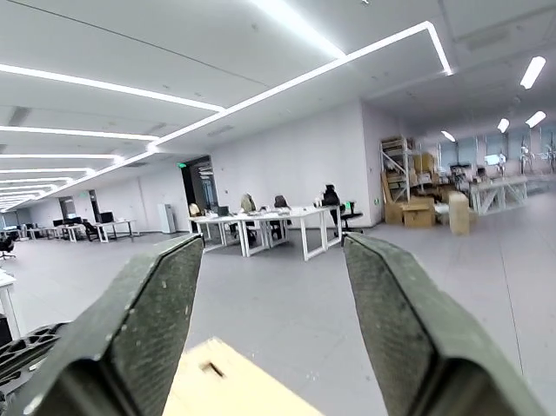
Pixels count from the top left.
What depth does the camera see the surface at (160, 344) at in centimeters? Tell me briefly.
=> Roughly 6.5 centimeters.
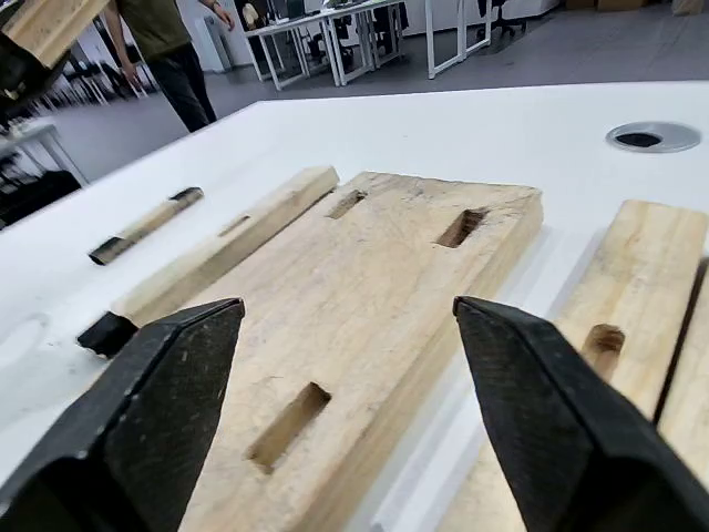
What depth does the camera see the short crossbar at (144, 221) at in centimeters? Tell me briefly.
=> Roughly 35.4 centimeters.
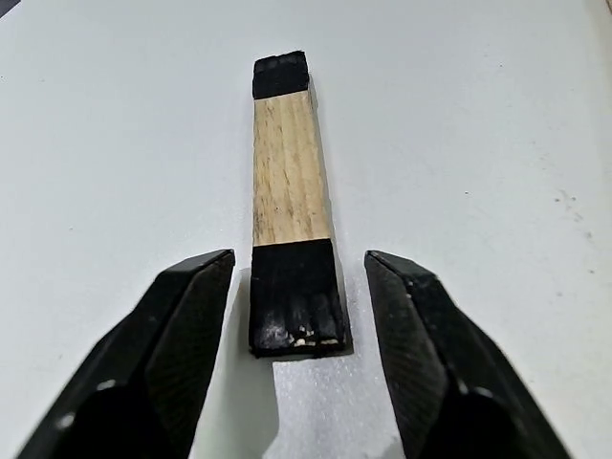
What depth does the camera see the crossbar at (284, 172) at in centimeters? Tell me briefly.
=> Roughly 11.4 centimeters.
